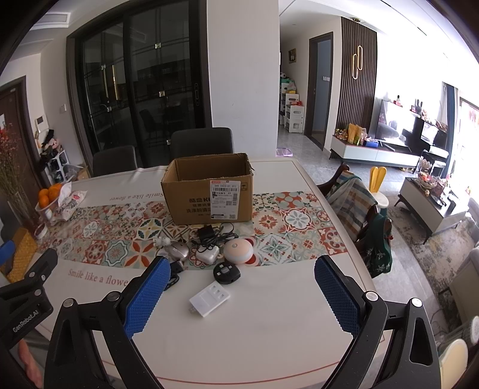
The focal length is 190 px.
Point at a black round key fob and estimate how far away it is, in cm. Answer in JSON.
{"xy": [225, 272], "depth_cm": 37.8}
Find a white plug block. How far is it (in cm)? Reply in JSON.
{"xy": [213, 295], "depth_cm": 34.6}
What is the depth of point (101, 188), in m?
0.726
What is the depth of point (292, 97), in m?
3.418
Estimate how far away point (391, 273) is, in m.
1.050
